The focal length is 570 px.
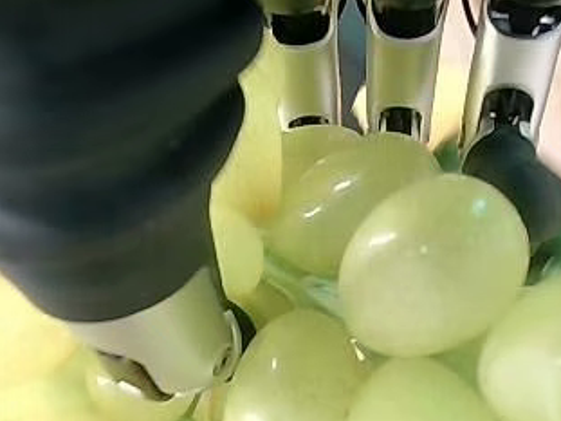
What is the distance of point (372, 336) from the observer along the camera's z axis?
88mm

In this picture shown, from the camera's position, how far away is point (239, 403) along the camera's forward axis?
0.09 m

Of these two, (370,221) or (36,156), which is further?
(370,221)

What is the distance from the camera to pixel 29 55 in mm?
49

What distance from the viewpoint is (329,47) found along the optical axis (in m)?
0.14

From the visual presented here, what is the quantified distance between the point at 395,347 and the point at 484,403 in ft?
0.05

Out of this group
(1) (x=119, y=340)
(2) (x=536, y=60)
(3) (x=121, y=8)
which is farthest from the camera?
(2) (x=536, y=60)

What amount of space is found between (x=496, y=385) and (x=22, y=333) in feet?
0.27

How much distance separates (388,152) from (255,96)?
3.8cm

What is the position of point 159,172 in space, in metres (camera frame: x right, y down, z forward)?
(-0.013, -0.004, 0.062)

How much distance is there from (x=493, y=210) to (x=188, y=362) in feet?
0.17

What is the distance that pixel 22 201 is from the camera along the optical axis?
0.191 feet

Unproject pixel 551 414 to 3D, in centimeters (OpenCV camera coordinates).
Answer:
(3.7, 2.8, 7.4)

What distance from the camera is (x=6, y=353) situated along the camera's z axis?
0.10 meters

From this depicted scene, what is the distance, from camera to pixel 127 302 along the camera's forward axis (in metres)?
0.07

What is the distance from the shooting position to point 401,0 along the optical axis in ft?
0.42

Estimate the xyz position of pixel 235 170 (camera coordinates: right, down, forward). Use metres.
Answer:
(-0.009, -0.008, 0.120)

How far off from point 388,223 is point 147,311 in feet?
0.12

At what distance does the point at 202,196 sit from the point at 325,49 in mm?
85

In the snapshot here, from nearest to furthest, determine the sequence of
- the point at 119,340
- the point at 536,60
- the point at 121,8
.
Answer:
the point at 121,8 < the point at 119,340 < the point at 536,60

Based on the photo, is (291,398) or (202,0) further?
(291,398)

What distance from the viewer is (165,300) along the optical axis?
7.6 centimetres
